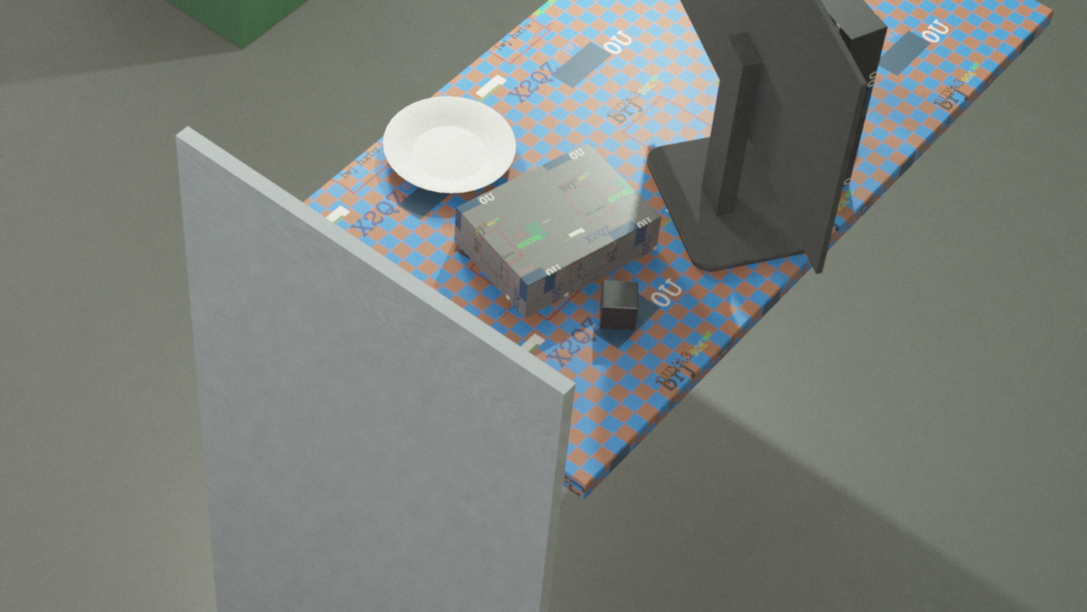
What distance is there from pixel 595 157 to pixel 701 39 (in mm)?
208

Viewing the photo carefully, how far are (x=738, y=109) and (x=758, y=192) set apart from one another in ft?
0.675

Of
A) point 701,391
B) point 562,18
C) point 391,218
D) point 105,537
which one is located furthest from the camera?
point 701,391

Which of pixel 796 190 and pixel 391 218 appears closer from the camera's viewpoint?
pixel 796 190

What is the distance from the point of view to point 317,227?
2561 mm

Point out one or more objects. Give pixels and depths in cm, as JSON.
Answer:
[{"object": "box", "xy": [557, 229], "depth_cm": 285.8}, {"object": "monitor", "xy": [787, 125], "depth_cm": 272.3}]

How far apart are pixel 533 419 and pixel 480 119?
2.153 ft

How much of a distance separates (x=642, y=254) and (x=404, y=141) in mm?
356

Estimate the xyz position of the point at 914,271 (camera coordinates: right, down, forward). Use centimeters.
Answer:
(65.6, -6.1, 405.2)

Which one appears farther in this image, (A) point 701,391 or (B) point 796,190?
(A) point 701,391

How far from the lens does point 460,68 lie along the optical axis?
430.5 cm

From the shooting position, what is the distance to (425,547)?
9.374 feet

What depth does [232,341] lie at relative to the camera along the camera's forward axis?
285.8cm

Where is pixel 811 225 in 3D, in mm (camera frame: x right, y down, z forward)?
(317, -95, 2709)

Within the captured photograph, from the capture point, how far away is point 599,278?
289.2 centimetres

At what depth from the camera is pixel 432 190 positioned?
115.86 inches

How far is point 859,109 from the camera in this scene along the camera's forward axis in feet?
8.250

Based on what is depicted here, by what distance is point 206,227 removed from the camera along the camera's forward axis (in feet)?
8.939
